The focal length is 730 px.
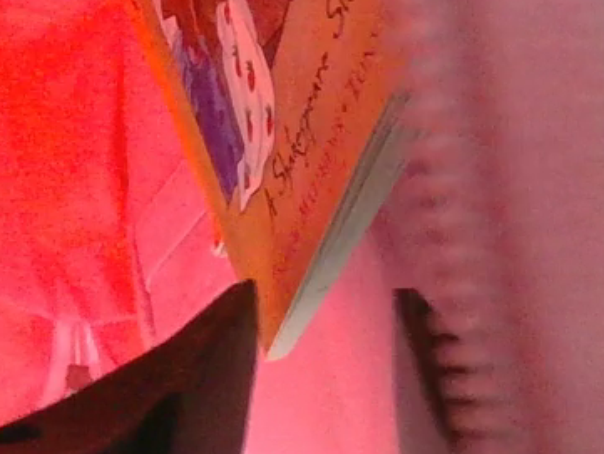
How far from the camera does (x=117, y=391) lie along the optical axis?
9.3 centimetres

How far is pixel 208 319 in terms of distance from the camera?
12.2 cm

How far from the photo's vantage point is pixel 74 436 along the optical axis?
7.5 cm

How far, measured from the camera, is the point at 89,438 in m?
0.075

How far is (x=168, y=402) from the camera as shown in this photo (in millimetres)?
87

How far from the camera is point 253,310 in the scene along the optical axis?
0.457 feet
